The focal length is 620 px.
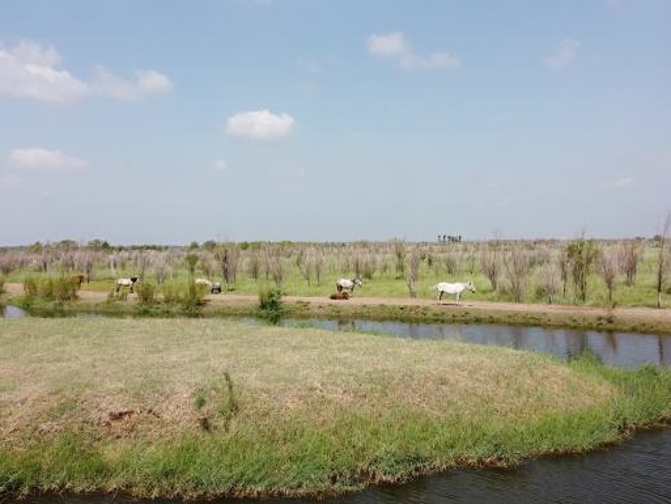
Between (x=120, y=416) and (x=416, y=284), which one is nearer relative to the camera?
(x=120, y=416)

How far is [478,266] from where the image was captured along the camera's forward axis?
6095 cm

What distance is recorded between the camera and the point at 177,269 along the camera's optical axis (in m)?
71.5

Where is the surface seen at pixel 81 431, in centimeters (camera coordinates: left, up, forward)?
(491, -347, 1217)

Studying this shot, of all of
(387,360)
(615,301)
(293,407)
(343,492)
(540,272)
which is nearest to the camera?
(343,492)

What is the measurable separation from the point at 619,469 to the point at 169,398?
913 centimetres

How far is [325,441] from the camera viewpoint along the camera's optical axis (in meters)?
12.0

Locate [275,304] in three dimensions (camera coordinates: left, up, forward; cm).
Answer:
(344, -301, 3580)

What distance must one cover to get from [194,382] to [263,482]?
3.43 metres

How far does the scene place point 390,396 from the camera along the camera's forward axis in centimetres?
1389

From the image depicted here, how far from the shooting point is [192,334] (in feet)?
67.6

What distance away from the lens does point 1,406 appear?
41.6ft

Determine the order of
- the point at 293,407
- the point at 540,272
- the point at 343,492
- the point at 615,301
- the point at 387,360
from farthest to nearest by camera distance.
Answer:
the point at 540,272 → the point at 615,301 → the point at 387,360 → the point at 293,407 → the point at 343,492

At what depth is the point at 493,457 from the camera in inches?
482

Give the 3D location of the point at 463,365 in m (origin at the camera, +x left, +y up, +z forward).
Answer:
(-3.29, -2.92, 15.88)

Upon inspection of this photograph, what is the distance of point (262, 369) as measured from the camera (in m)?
15.0

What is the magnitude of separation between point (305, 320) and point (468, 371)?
19.7 metres

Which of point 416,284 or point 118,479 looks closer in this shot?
point 118,479

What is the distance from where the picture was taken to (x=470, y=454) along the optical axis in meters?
12.2

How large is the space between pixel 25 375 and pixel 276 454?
6.79 m

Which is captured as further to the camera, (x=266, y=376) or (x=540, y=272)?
(x=540, y=272)

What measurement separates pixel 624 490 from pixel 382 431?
14.9 ft

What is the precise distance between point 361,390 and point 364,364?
1.74 m
